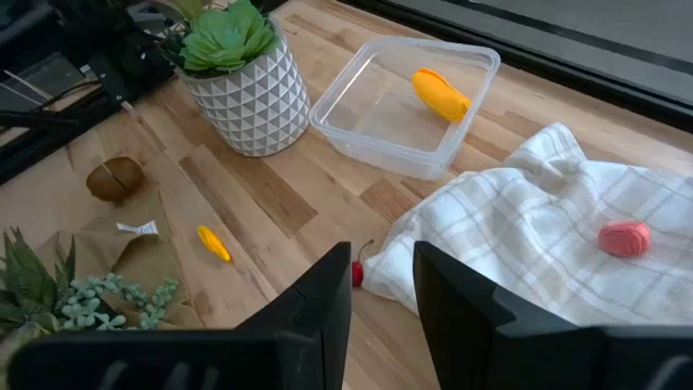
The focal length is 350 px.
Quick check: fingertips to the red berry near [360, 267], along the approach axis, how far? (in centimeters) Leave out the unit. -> 19
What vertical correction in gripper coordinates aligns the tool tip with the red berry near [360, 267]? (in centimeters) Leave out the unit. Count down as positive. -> 12
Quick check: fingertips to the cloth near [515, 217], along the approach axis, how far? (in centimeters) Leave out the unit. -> 18
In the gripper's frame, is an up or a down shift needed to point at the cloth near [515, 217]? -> down
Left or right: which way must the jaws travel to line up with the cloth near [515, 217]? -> right
